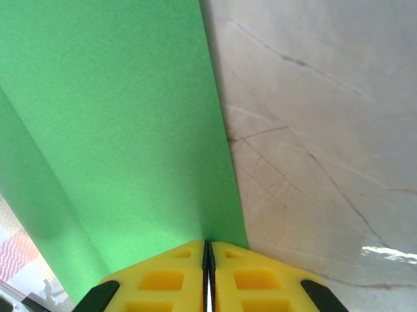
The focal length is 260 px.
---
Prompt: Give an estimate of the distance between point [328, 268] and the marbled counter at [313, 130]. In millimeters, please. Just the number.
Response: 42

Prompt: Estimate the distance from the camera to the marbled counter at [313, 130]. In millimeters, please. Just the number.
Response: 52

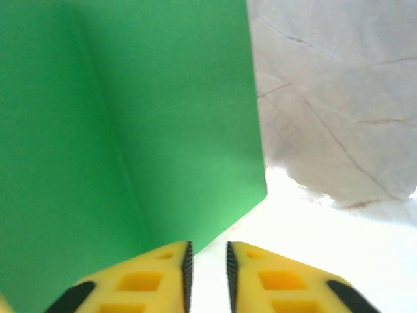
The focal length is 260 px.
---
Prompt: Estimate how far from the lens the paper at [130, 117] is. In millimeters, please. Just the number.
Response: 139

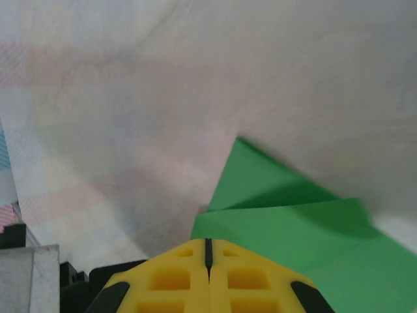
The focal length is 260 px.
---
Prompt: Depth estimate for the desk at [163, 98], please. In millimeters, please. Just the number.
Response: 164

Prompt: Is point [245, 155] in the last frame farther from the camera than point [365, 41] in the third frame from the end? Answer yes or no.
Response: Yes

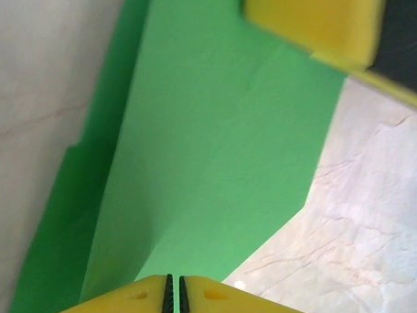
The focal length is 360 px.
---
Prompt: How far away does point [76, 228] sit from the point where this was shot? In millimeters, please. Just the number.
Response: 89

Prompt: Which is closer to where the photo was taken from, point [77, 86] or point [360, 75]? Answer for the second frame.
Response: point [360, 75]

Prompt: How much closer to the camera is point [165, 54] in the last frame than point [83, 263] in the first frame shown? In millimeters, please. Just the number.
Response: 63

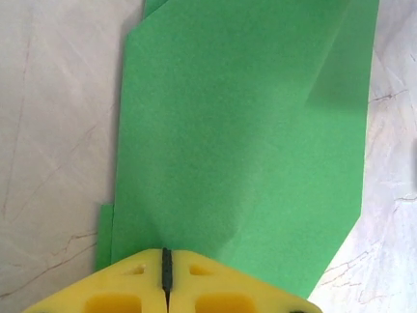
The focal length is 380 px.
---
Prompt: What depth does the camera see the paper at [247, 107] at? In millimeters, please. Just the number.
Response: 98

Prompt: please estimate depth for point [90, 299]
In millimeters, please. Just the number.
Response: 70

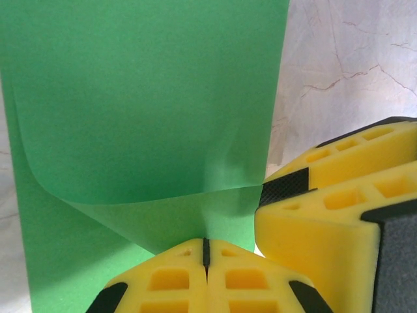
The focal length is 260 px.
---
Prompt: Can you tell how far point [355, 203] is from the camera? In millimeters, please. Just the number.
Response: 71

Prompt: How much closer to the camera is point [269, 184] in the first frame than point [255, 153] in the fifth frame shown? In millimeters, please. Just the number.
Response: 37

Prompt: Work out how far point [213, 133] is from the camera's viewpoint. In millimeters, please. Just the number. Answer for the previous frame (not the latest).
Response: 94

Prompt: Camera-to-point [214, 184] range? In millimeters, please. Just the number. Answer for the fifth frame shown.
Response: 97

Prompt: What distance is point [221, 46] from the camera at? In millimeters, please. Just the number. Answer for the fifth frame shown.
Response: 91

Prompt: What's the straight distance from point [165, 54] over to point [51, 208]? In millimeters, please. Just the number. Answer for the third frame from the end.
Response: 47

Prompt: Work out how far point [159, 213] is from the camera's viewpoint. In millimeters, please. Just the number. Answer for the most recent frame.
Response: 84

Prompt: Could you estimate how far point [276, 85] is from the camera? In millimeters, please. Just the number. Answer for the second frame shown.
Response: 90

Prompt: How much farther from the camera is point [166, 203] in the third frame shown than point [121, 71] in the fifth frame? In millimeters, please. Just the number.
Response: 105

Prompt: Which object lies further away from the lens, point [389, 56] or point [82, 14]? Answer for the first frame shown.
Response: point [82, 14]

